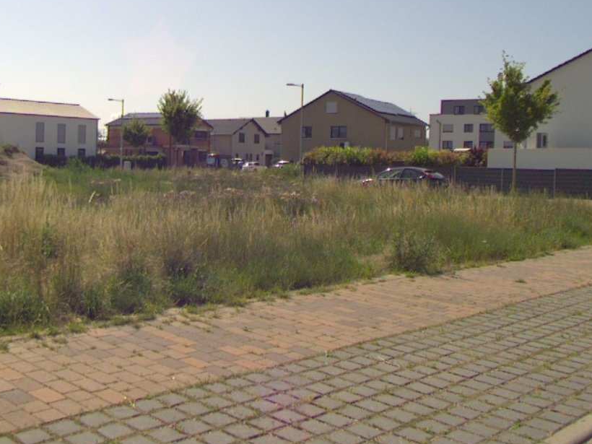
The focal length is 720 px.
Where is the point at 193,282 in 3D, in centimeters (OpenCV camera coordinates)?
(-104, 59, 721)

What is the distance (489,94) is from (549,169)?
9441 millimetres

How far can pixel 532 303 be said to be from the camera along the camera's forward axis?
849 centimetres

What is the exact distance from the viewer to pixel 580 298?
8.97 metres

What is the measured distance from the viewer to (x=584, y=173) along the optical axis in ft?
121

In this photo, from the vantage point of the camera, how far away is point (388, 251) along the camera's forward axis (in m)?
10.6

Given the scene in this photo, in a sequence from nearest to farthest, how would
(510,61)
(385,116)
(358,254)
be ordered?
(358,254)
(510,61)
(385,116)

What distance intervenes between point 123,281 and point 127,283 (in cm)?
7

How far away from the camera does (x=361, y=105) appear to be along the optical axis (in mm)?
80114

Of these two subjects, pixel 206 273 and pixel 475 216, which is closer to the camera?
pixel 206 273

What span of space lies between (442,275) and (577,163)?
3130 cm

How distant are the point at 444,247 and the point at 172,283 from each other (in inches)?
224

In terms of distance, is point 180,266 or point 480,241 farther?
point 480,241

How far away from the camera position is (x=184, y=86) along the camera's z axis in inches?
1664

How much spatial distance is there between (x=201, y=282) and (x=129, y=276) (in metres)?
0.80

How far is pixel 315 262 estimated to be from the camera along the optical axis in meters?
8.98

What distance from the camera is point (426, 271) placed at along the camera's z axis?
405 inches

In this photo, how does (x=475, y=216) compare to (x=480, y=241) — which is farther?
(x=475, y=216)

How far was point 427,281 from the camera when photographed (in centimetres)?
943

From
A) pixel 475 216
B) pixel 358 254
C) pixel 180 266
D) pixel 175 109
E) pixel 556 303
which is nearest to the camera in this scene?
pixel 180 266

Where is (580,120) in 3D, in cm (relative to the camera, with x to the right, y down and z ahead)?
(1485, -535, 4146)

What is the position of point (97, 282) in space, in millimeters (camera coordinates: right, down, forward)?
(-1913, 573, 6747)

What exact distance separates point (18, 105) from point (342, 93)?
118 ft
